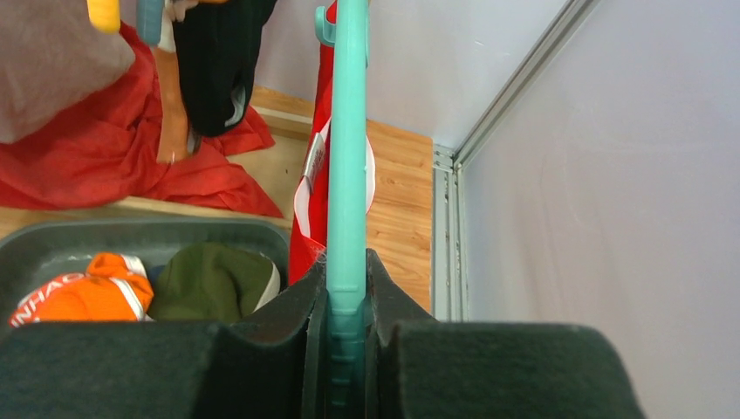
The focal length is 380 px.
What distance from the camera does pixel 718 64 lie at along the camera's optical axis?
355 millimetres

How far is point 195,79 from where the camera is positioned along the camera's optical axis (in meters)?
0.352

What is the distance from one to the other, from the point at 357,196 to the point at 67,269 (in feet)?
1.799

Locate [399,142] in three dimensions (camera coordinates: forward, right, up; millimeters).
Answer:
(804, 70, 138)

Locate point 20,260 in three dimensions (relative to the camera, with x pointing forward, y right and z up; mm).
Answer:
(451, -419, -65)

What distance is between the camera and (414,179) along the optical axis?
0.761 meters

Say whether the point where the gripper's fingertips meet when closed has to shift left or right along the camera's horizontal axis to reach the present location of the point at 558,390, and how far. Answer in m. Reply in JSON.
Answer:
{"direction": "right", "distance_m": 0.022}

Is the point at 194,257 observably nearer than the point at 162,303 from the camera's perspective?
No

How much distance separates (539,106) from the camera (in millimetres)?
625

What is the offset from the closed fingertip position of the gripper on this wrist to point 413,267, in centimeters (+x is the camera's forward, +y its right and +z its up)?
(50.1, 8.7, -8.5)

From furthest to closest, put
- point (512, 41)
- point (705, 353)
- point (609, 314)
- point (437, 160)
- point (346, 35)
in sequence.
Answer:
point (437, 160) → point (512, 41) → point (609, 314) → point (705, 353) → point (346, 35)

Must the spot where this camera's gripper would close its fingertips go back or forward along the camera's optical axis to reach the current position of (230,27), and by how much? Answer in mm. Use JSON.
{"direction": "forward", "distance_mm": 198}

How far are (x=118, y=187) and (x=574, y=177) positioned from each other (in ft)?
2.018

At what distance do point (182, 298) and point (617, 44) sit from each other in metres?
0.650

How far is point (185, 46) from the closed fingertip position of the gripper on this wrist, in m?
0.280

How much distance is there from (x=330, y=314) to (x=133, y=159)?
0.566 m

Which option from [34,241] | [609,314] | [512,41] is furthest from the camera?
[512,41]

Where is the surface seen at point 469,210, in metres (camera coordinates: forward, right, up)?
(0.776, 0.214, -0.007)

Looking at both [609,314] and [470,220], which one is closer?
[609,314]

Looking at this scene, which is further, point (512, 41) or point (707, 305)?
point (512, 41)

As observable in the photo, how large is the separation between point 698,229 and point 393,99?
55.7 centimetres

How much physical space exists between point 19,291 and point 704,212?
73.7cm

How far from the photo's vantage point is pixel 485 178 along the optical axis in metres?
0.745

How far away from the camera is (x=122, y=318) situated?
410mm

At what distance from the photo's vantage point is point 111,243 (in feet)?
1.651

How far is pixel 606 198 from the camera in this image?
0.440 meters

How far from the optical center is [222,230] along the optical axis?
533mm
